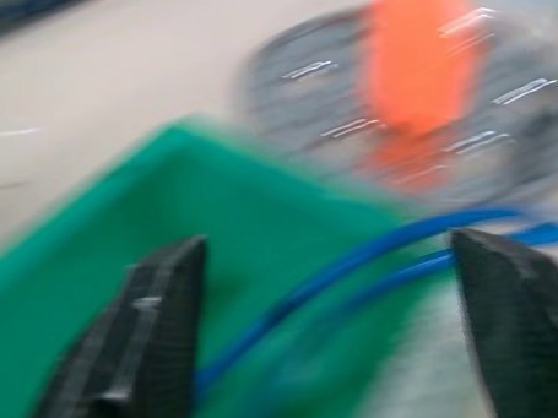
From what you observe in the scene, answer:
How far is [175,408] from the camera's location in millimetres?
76

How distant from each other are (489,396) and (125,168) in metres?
0.126

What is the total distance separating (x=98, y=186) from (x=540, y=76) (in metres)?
0.273

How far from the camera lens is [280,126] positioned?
0.936ft

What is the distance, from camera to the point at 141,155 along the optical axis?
16.5cm

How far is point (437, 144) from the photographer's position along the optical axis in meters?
0.265

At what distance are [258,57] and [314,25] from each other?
0.189 ft

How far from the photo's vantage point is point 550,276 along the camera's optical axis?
74mm

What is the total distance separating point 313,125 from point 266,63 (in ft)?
0.261

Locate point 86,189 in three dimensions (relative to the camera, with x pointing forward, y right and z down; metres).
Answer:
(0.155, -0.062, -0.006)

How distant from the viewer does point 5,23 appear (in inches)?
15.14

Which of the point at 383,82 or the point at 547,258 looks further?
the point at 383,82

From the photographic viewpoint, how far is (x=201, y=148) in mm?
171

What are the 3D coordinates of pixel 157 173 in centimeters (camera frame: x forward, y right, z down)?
(16.4, -4.1, -1.2)

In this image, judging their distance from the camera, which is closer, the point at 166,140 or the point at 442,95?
the point at 166,140

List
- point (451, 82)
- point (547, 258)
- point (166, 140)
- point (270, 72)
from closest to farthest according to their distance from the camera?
1. point (547, 258)
2. point (166, 140)
3. point (451, 82)
4. point (270, 72)

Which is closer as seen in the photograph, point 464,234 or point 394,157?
point 464,234

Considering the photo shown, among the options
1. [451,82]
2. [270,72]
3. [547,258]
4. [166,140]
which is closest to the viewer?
[547,258]

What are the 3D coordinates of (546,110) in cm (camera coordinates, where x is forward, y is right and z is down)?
(27.7, 15.6, -5.7)

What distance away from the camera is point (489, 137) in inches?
10.51

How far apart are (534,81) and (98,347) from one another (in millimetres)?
309

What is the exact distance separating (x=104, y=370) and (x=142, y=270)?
2.0 cm

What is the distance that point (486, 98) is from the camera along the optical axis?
0.286 metres
